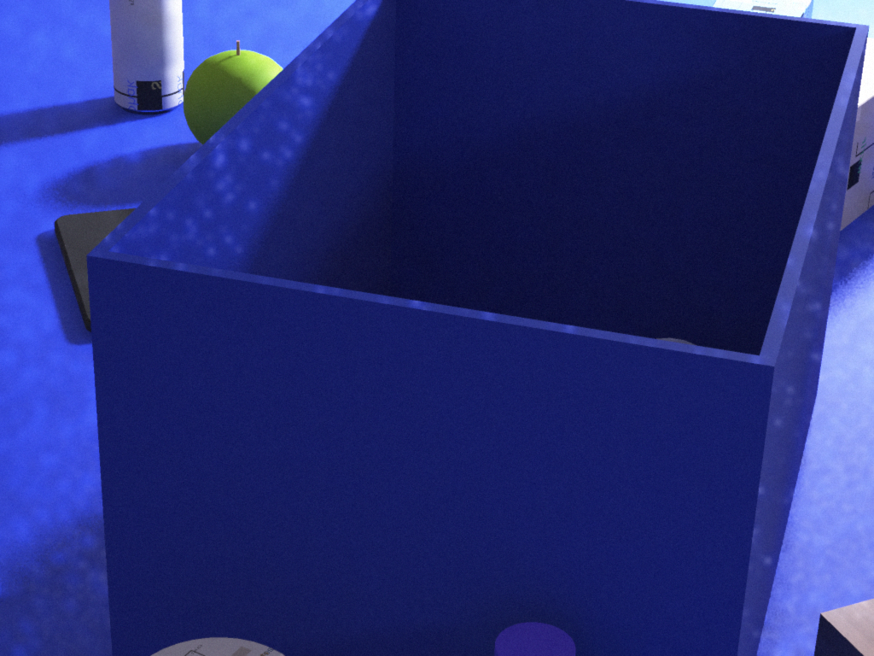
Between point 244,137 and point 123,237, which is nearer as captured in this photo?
point 123,237

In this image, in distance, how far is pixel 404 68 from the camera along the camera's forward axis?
105.9cm

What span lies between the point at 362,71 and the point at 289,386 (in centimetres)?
32.5

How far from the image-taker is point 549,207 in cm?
107.3

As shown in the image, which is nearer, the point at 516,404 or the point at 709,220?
the point at 516,404

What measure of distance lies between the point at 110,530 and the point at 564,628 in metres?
0.191

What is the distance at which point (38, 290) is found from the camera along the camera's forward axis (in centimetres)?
116.9

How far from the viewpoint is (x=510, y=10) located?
3.367 ft

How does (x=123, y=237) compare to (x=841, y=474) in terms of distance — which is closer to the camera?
(x=123, y=237)

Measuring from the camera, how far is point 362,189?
1037 mm

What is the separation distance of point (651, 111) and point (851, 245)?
0.288 meters

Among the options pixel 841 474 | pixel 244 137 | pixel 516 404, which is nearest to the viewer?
pixel 516 404

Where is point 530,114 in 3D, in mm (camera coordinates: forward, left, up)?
(1050, -52, 118)

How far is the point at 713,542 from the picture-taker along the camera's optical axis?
27.45 inches

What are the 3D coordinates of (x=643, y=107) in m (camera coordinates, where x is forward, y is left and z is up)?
(1.030, -0.112, 0.120)

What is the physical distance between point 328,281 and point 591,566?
329 mm

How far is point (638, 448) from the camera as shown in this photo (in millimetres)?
688

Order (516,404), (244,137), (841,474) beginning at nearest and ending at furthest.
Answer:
(516,404)
(244,137)
(841,474)

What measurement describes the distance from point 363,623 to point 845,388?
16.98 inches

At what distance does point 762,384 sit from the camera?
0.662m

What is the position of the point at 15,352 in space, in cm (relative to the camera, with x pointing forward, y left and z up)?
(110.1, 24.4, -1.4)

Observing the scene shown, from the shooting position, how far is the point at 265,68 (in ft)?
4.359
